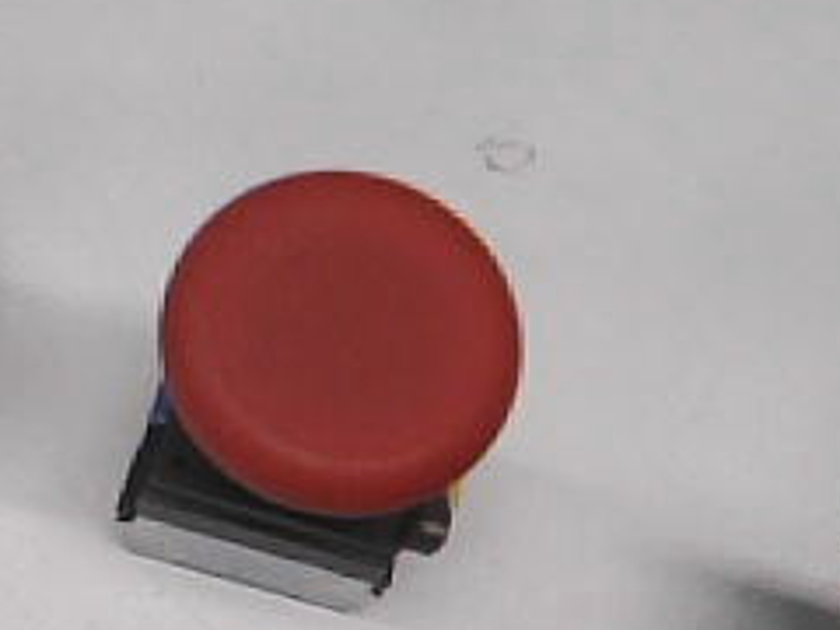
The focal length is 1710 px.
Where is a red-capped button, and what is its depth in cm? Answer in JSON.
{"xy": [337, 313], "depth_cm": 18.3}
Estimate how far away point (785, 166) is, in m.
0.292
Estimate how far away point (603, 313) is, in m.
0.274
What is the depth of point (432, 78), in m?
0.278
